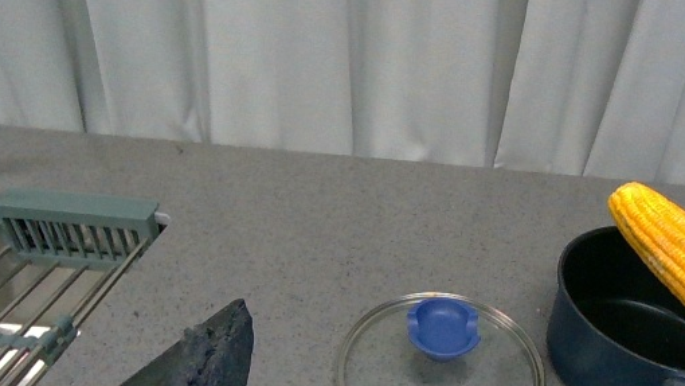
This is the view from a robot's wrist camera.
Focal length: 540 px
Fingertips to the corn, what's the distance? Give it in millimetres. A rough figure will do. Spell it out.
=> two hundred seventy-seven millimetres
In the image, to point at the lid, up or down for the end effector?
=> down
Depth to the lid, please. Give it in millimetres. A rough figure will do. Spell it out.
=> four hundred thirty-nine millimetres
